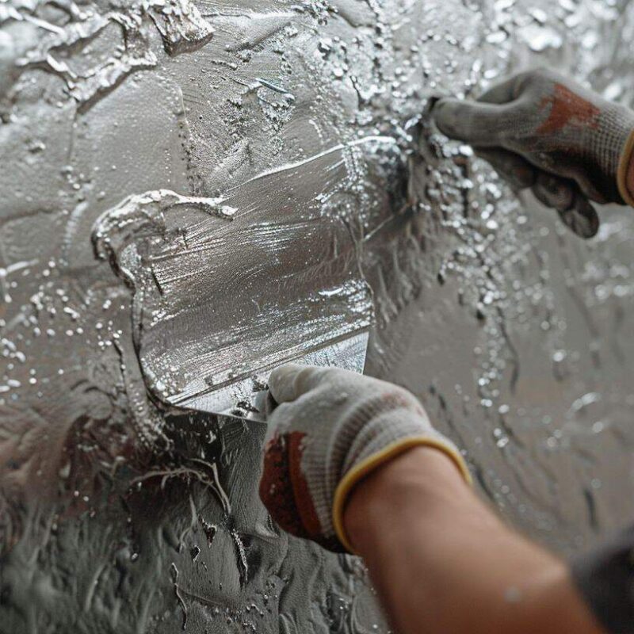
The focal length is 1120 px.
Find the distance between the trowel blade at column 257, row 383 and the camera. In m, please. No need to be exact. 0.79 m
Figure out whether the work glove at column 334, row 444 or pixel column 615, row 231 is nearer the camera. the work glove at column 334, row 444
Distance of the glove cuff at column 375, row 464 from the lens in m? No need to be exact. 0.62 m
